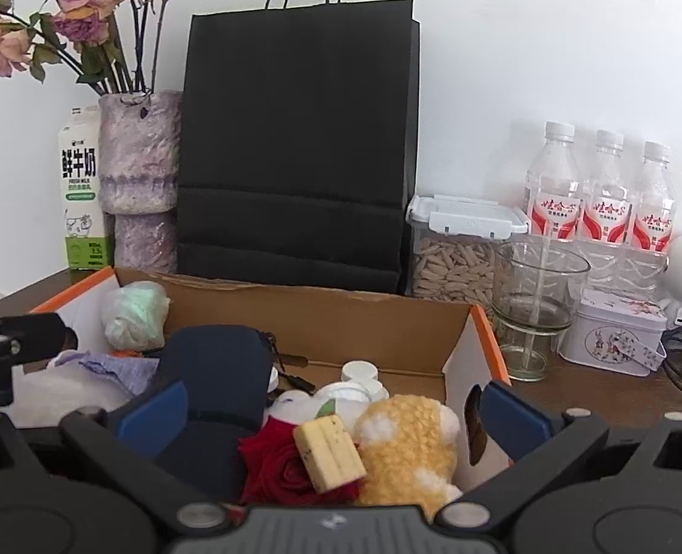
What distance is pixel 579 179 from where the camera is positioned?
1.435 feet

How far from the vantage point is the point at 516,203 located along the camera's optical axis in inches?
19.91

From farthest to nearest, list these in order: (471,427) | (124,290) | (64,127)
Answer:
(64,127), (124,290), (471,427)

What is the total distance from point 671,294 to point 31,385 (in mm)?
617

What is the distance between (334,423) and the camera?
0.20 meters

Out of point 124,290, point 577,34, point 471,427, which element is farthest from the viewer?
point 577,34

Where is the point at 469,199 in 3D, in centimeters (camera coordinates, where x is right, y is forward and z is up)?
(15.1, 50.7, 9.1)

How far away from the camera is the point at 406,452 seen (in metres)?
0.21

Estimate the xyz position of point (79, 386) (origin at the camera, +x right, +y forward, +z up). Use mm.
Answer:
(-143, 213, -60)

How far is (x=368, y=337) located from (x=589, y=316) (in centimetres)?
21.8

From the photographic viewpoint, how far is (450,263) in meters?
0.43

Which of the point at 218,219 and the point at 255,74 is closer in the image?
the point at 255,74

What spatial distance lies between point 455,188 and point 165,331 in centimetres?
36.2

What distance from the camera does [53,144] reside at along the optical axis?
0.66m

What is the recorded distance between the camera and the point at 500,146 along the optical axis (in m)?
0.49

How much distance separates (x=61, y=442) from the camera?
0.07 m

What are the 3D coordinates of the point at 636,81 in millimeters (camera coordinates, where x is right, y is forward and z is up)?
(352, 414, 232)

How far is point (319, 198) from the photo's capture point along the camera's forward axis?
0.45m

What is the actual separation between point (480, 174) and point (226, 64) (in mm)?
316

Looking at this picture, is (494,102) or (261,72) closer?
(261,72)

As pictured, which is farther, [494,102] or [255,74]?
[494,102]

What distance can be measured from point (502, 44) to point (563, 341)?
0.34 meters

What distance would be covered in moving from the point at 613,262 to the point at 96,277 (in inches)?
21.01
